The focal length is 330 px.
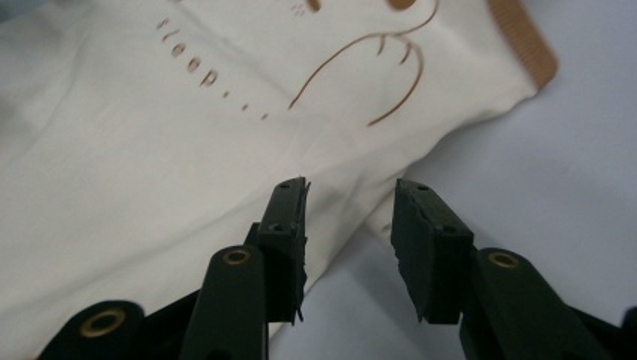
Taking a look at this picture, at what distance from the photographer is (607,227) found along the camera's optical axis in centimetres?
12.0

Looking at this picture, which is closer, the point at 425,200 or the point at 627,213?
the point at 425,200

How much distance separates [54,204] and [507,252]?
0.656 feet

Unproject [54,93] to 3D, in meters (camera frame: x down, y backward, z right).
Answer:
(-0.054, -0.201, -0.163)

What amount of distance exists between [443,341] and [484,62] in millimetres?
127

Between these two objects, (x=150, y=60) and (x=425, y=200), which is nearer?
(x=425, y=200)

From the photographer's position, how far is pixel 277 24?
19.0 cm

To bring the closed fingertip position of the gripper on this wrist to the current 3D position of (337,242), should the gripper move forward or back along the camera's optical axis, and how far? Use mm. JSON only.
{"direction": "forward", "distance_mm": 22}

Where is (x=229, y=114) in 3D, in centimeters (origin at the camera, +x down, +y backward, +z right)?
(-3.4, -16.9, -4.6)

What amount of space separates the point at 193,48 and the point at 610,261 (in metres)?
0.223

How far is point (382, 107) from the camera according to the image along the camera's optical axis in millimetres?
156

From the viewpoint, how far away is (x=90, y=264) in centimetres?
14.9

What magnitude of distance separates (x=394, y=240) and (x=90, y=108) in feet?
0.619

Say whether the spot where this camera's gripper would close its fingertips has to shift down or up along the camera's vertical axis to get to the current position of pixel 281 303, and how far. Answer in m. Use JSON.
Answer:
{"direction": "down", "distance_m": 0.022}

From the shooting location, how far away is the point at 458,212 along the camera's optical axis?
13.1 cm

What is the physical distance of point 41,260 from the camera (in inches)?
6.06

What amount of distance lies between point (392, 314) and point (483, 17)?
0.508ft

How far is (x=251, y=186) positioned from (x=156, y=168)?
2.06 inches

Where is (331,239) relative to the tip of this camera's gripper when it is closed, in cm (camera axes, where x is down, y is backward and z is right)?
(1.8, -2.2, -0.3)

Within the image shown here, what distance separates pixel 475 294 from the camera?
66 mm

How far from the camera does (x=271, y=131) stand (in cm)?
16.1

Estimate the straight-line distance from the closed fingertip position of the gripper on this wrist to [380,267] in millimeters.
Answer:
35

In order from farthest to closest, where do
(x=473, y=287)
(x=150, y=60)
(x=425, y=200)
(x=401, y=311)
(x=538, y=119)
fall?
(x=150, y=60), (x=538, y=119), (x=401, y=311), (x=425, y=200), (x=473, y=287)

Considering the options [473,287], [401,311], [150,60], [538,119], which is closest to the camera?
[473,287]

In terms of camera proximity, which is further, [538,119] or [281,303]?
[538,119]

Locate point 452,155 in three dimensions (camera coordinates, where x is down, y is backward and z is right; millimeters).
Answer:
(-11, -141, 58)

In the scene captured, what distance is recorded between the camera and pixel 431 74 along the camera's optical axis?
0.159 metres
